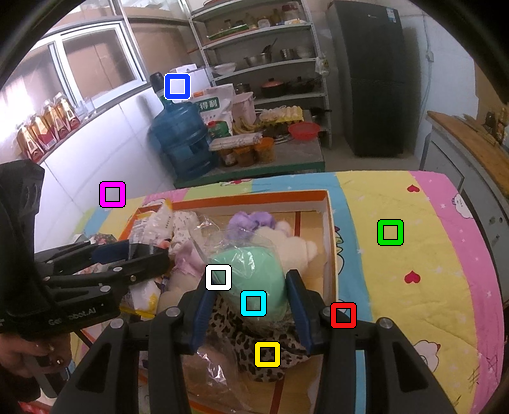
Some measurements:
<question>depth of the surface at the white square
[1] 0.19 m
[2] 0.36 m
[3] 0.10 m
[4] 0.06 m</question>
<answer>[3]</answer>
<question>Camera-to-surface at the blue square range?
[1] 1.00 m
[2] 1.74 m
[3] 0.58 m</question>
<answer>[1]</answer>
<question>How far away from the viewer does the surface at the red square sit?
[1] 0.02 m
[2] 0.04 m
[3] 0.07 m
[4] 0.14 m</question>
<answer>[3]</answer>
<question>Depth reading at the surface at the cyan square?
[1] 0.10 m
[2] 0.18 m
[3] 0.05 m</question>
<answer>[1]</answer>
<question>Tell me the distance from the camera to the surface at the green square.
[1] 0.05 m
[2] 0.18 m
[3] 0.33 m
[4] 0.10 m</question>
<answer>[2]</answer>
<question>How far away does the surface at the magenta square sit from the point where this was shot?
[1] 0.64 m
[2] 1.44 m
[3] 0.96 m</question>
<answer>[1]</answer>
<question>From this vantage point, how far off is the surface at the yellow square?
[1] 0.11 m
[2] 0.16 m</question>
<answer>[1]</answer>
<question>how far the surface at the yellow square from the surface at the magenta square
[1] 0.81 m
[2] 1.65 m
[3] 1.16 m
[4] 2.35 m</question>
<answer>[1]</answer>
